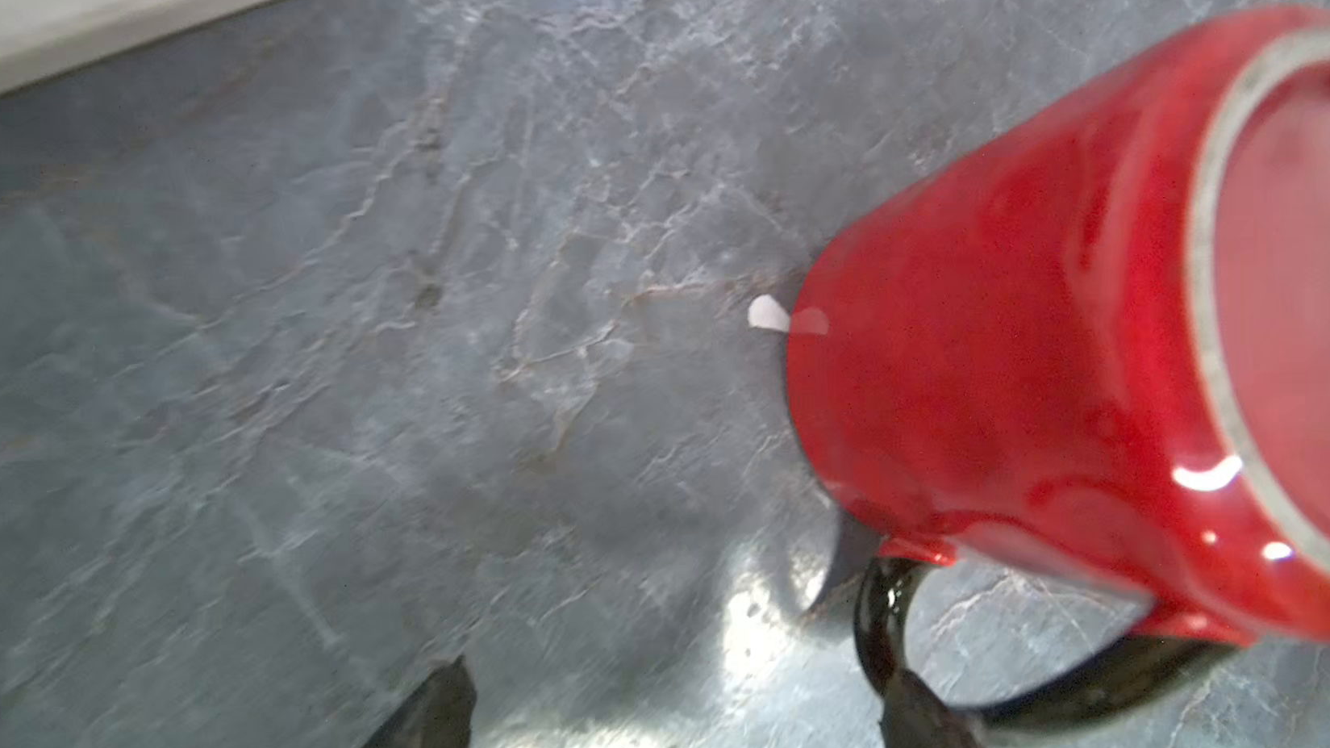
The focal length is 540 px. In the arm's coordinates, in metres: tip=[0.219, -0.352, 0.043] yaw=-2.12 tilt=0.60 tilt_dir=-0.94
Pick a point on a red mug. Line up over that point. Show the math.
Red mug: pixel (1114, 340)
Spot straight below the gripper: (635, 626)
Offset right in the image ≈ 0.043 m
Offset up in the image ≈ 0.052 m
Image right, in the arm's axes = (cos(yaw), sin(yaw)) = (cos(-2.12), sin(-2.12)) = (-0.522, -0.853)
Image up, in the arm's axes = (-sin(yaw), cos(yaw)) = (0.853, -0.522)
Move = offset right · image right + offset up · image up = 0.043 · (-0.522, -0.853) + 0.052 · (0.853, -0.522) = (0.022, -0.064) m
Goal = tip + move = (0.219, -0.352) + (0.022, -0.064) = (0.241, -0.416) m
Distance to move = √(0.022² + (-0.064)²) = 0.068 m
Already lined up (within 0.02 m)? 0.068 ≥ 0.02, so no
